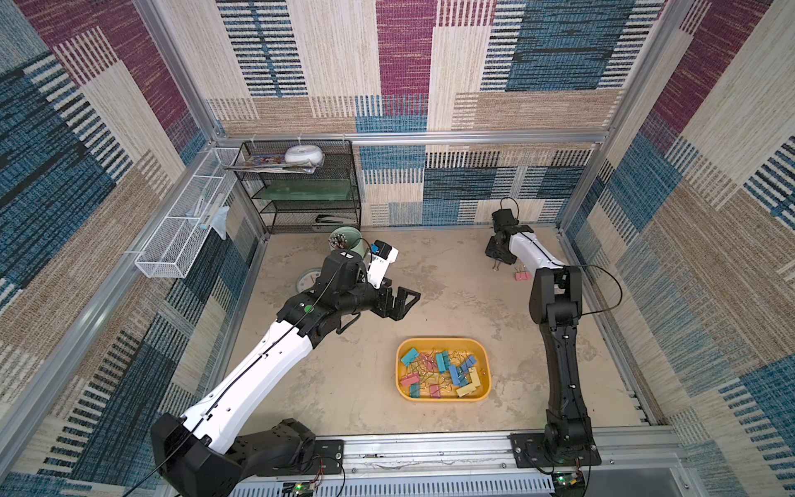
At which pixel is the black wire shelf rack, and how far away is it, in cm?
(296, 187), 100.2 cm
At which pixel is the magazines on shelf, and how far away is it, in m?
(254, 162), 0.927 m
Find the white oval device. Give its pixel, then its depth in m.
(300, 154), 0.905 m
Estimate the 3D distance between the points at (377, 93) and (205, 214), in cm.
55.2
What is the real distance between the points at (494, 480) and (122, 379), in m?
0.827
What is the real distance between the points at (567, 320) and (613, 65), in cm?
68.8
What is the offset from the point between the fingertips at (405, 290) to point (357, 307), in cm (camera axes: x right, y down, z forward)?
-9.2, 1.9, -11.8
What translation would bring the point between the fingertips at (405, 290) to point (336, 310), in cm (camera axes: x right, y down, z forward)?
-12.0, 1.5, -18.1
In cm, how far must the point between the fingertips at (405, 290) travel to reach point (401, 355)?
24.4
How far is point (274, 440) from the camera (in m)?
0.575
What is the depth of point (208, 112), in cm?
88.5
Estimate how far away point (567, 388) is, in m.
0.667
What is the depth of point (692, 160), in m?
0.708
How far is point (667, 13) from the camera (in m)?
0.733
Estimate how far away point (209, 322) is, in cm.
91.7
